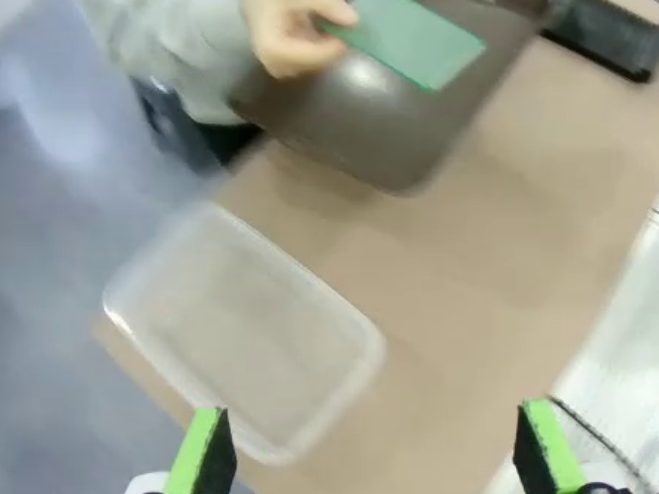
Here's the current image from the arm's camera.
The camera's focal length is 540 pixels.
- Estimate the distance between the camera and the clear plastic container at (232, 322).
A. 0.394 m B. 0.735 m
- B
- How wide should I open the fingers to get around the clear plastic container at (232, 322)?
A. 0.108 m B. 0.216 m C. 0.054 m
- B
